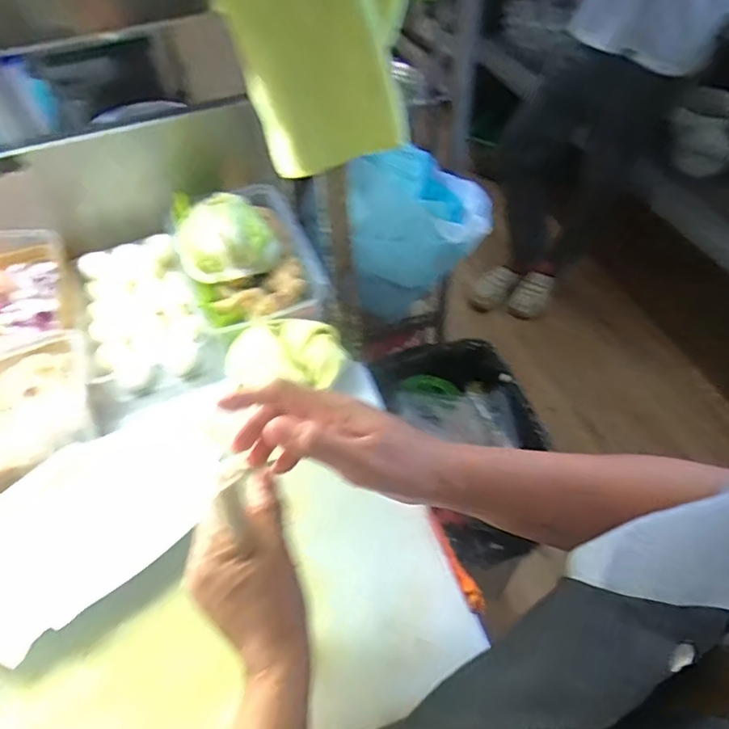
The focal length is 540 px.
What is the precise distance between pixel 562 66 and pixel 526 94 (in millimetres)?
493

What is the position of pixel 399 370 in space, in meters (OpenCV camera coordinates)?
(0.071, 0.012, 1.083)

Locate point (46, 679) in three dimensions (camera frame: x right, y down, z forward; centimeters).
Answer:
(-26.5, 26.2, 44.9)

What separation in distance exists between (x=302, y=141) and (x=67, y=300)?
474 millimetres

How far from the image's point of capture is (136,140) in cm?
76.0

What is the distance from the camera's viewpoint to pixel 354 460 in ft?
1.047

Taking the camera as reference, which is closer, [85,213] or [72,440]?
[72,440]

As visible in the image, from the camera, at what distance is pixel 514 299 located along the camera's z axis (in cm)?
193.7

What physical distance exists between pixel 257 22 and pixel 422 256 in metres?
0.661

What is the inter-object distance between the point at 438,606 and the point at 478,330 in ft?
5.195

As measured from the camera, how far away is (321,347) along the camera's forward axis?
1.979ft

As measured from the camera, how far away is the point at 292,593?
0.361 meters

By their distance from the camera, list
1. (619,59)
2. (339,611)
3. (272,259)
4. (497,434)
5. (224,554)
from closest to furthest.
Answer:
1. (224,554)
2. (339,611)
3. (272,259)
4. (497,434)
5. (619,59)

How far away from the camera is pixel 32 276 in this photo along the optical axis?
0.725m

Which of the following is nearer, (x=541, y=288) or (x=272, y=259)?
(x=272, y=259)

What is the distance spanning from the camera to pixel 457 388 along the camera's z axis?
113.4 centimetres

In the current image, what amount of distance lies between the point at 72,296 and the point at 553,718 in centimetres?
67.9

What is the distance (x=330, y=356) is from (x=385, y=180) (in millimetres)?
359

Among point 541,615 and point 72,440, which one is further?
point 72,440

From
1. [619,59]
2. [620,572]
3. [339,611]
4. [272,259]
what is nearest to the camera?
[620,572]

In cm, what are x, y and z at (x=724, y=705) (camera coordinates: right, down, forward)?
(12.3, 11.6, 18.4)

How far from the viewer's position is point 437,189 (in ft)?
2.756

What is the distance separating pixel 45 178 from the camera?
796 mm
